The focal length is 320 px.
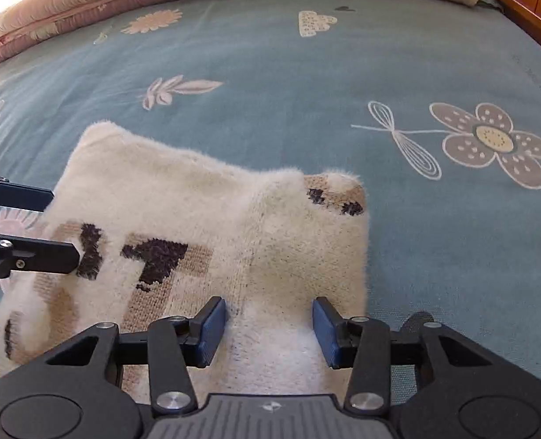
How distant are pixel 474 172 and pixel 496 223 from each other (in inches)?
2.47

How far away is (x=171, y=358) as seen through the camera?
72mm

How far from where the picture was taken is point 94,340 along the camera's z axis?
0.076 m

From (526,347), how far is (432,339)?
0.582 ft

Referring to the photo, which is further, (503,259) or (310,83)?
(310,83)

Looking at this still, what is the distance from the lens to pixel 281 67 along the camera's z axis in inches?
16.81

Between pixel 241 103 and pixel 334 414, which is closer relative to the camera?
pixel 334 414

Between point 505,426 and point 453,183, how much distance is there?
0.274 metres

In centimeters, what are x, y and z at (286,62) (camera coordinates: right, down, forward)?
(2.4, -22.7, 43.6)

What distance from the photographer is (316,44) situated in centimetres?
47.1

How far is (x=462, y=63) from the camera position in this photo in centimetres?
41.5

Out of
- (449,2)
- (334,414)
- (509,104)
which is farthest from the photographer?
(449,2)

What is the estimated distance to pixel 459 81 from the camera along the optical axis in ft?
1.252

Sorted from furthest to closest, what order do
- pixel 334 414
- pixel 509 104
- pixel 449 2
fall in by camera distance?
pixel 449 2 > pixel 509 104 > pixel 334 414

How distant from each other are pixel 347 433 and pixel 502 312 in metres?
0.216

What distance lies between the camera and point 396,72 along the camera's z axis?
1.312 ft

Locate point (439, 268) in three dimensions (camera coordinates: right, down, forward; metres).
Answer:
(0.127, 0.036, 0.222)

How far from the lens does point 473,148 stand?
0.978 feet

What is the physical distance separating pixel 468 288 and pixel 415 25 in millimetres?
557

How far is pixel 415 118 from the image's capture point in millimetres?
333

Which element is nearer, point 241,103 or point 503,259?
point 503,259

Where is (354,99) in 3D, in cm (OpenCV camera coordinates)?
(9.9, -14.2, 36.3)

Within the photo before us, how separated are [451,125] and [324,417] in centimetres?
36.5
